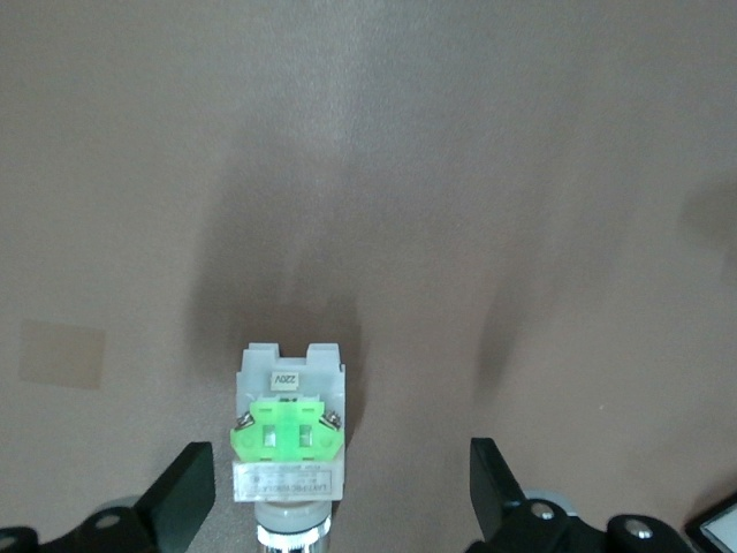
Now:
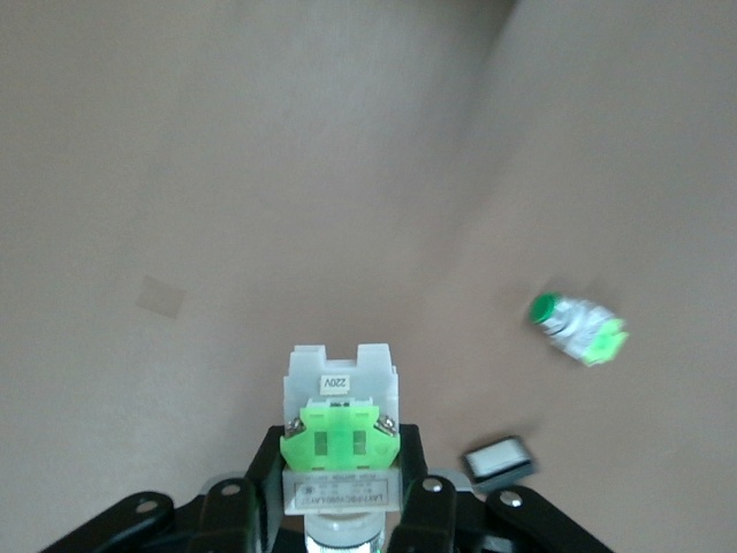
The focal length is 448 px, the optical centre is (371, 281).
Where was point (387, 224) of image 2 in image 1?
[452, 114]
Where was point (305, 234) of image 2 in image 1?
[301, 169]
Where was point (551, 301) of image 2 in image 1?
out of view
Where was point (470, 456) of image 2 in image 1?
[708, 528]
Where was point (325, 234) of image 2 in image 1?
[338, 161]
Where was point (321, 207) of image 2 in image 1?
[320, 111]
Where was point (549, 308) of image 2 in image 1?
out of view
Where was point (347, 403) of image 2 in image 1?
moved
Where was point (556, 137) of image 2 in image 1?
out of view
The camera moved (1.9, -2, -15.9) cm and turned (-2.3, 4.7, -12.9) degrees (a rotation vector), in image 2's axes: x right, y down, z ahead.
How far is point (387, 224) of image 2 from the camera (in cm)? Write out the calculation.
Match in image 1: (452, 114)
Lens distortion: small
With the camera's turn undone = (452, 114) rotated by (2.3, -4.7, 12.9) degrees = (453, 114)
Parallax in y = 114 − 224 = -110 px
Pixels from centre = 114 − 281 = -167 px
Depth = (focal length × move down − pixels from centre × move ahead) ÷ parallax = (448 × (-2) − (-167) × (-15.9)) ÷ (-110) = (-896 − 2655.3) ÷ (-110) = -3551.3 ÷ (-110) = 32.3 cm
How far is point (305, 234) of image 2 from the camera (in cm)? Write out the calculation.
Match in image 1: (301, 169)
Lens distortion: small
With the camera's turn undone = (301, 169) rotated by (2.3, -4.7, 12.9) degrees = (292, 131)
Parallax in y = 131 − 234 = -103 px
Pixels from centre = 131 − 281 = -150 px
Depth = (focal length × move down − pixels from centre × move ahead) ÷ parallax = (448 × (-2) − (-150) × (-15.9)) ÷ (-103) = (-896 − 2385) ÷ (-103) = -3281 ÷ (-103) = 31.9 cm
